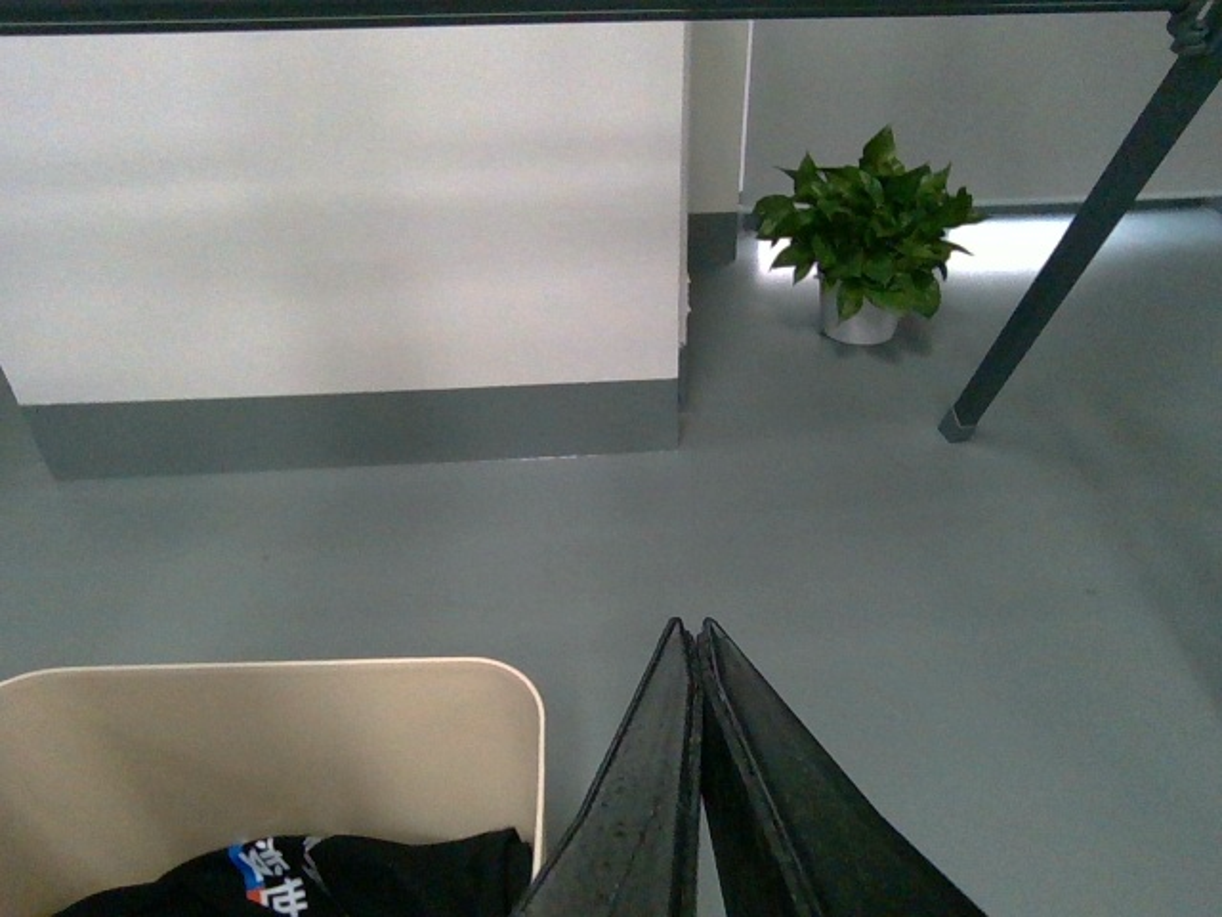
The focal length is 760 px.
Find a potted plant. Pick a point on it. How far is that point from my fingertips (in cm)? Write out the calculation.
Where the fingertips would meet: at (671, 638), depth ≈ 10.0 cm
Potted plant: at (863, 239), depth ≈ 130.1 cm
Forward = object depth - fingertip depth = 130.1 - 10.0 = 120.1 cm
Right of the fingertips ≈ 42.5 cm
Down from the fingertips ≈ -41.5 cm
Straight-line distance = sqrt(forward^2 + right^2 + down^2) = sqrt(120.1^2 + 42.5^2 + (-41.5)^2) = 134.0 cm
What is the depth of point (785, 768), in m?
0.071
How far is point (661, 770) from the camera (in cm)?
7.1
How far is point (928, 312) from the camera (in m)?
1.285
